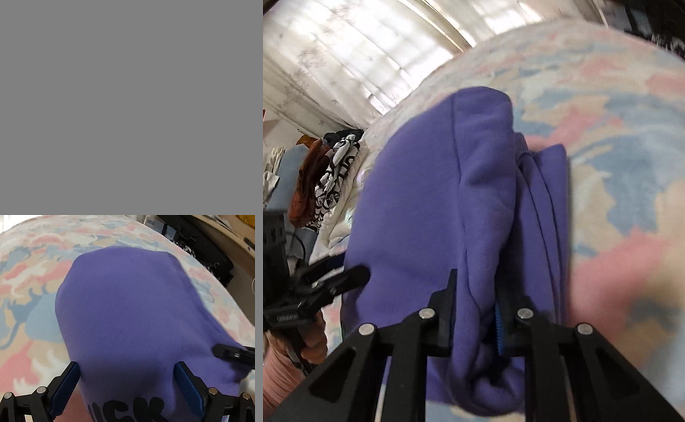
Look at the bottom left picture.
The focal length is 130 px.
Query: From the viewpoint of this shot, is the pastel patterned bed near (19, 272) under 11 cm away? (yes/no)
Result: No.
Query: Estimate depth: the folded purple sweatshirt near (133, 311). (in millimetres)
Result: Around 115 mm.
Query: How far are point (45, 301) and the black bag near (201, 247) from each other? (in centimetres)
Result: Straight line: 95.0 cm.
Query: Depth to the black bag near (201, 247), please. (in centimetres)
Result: That's 71.4 cm.
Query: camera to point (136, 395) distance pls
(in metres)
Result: That's 0.086 m.
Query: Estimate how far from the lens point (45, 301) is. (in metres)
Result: Close to 0.229 m.
